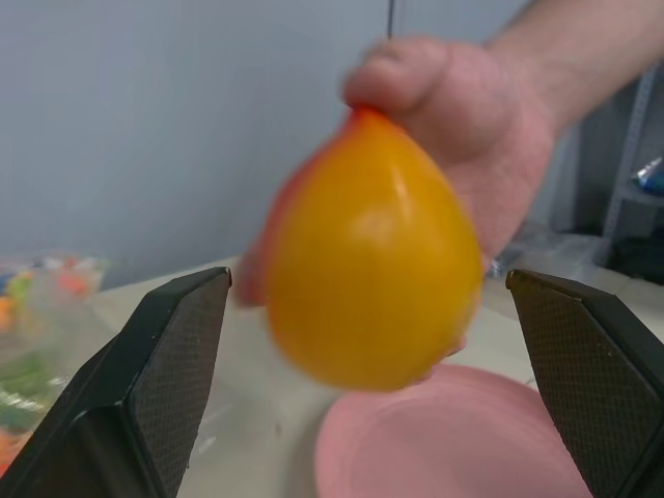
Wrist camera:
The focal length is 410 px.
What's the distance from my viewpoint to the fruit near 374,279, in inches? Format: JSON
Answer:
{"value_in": 3.7}
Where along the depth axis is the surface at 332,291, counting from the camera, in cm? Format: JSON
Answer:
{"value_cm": 9.5}
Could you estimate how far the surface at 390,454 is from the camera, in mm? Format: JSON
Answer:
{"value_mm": 273}
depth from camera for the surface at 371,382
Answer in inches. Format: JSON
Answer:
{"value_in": 4.1}
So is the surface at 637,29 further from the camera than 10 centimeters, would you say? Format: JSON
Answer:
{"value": true}
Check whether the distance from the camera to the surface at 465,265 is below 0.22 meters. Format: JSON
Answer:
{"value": true}
